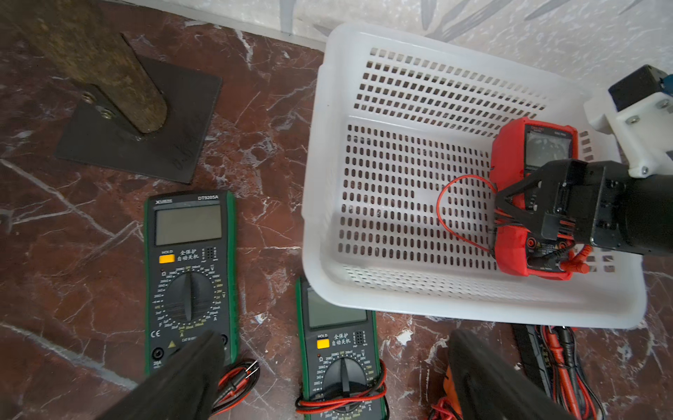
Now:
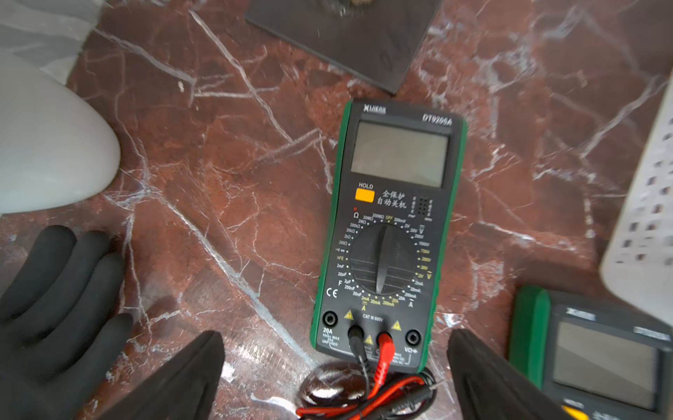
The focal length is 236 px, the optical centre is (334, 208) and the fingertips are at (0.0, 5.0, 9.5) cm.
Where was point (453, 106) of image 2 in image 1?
[232, 181]
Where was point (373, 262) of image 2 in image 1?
[182, 301]
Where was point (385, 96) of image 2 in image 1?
[183, 185]
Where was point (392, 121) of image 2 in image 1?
[179, 205]
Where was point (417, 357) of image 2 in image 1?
[228, 353]
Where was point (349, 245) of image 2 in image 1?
[163, 295]
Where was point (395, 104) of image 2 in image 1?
[180, 194]
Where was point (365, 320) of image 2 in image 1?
[184, 343]
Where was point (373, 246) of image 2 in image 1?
[181, 290]
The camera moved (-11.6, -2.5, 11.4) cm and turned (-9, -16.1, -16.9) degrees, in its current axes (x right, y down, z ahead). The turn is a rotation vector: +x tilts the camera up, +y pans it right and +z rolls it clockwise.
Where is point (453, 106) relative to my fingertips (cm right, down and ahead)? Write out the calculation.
Match in image 1: (232, 181)
Lens distortion: small
Corrected for the turn = (232, 181) rotated by (9, 16.1, 16.9) degrees = (318, 128)
Shift in x = 318 − 453 = -135 px
Pixels from centre = 318 − 334 = -16 px
Depth = (focal length × move right − pixels from centre × move ahead) ÷ shift = (236 × (-11.6) − (-16) × 11.4) ÷ (-135) = (-2737.6 − (-182.4)) ÷ (-135) = -2555.2 ÷ (-135) = 18.9 cm
Right of the camera ≈ 9.5 cm
Down from the camera ≈ -7.7 cm
Offset = (right, down, depth) − fingertips = (9.5, -7.7, 18.9) − (0.0, 5.0, 9.5) = (9.5, -12.7, 9.4) cm
If I closed now, would that point be between the fingertips? no
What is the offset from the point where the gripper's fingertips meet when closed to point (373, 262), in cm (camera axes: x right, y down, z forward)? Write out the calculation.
Match in image 1: (182, 301)
Lens distortion: small
Corrected for the turn = (182, 301) rotated by (9, 16.1, 16.9) degrees = (254, 221)
Shift in x = 254 − 373 = -119 px
Pixels from centre = 254 − 334 = -80 px
Depth = (focal length × move right − pixels from centre × move ahead) ÷ shift = (236 × (-11.6) − (-80) × 11.4) ÷ (-119) = (-2737.6 − (-912)) ÷ (-119) = -1825.6 ÷ (-119) = 15.3 cm
Right of the camera ≈ 2.5 cm
Down from the camera ≈ 3.3 cm
Offset = (right, down, depth) − fingertips = (2.5, 3.3, 15.3) − (0.0, 5.0, 9.5) = (2.5, -1.7, 5.8) cm
If I closed now, would that point be between the fingertips? no
